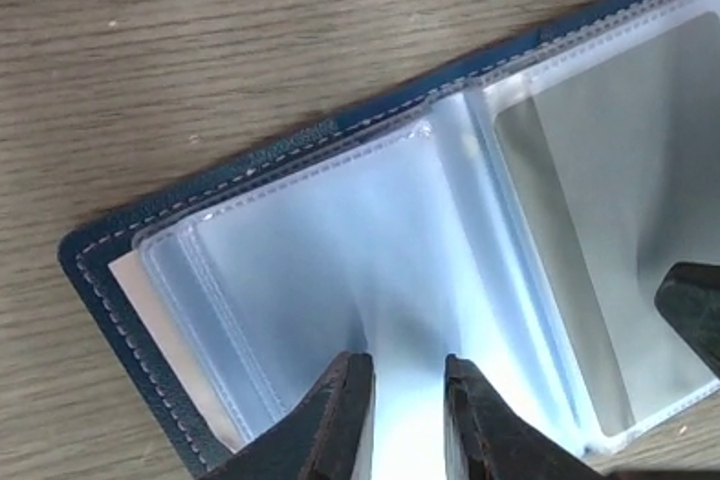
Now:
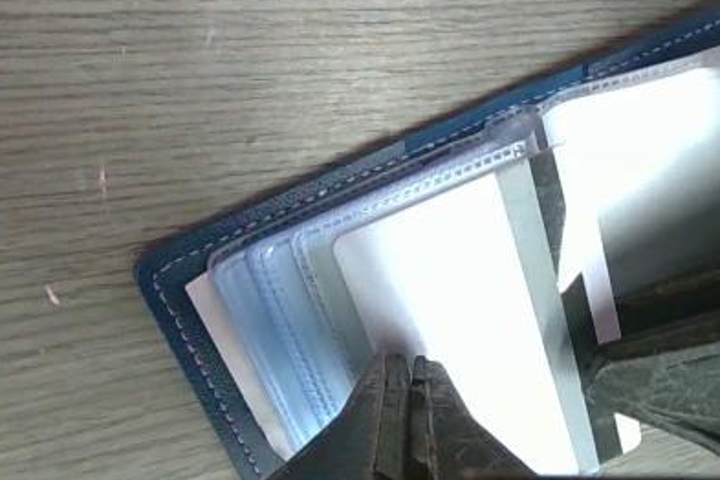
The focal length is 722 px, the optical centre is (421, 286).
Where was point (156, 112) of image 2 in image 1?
[8, 158]
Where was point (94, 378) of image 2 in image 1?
out of view
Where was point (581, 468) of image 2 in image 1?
out of view
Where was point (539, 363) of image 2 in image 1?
hidden
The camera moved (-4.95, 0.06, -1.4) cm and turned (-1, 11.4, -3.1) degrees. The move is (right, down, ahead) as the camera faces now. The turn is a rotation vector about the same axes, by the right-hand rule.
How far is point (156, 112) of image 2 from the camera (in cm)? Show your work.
Match in image 1: (8, 158)
Lens distortion: small
With the camera's turn undone = (8, 158) rotated by (1, -11.4, 3.1) degrees = (-203, 94)
Disparity in x = -203 - 156 = -359 px
Pixels from centre = -203 - 421 = -624 px
Depth = (focal length · move right - pixels from centre · move ahead) / disparity = (722 · (-4.95) - (-624) · (-1.4)) / (-359) = (-3573.9 - 873.6) / (-359) = -4447.5 / (-359) = 12.4 cm
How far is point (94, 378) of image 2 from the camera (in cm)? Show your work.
Match in image 1: out of view, so can't triangulate
Depth by eye ≈ 13.5 cm
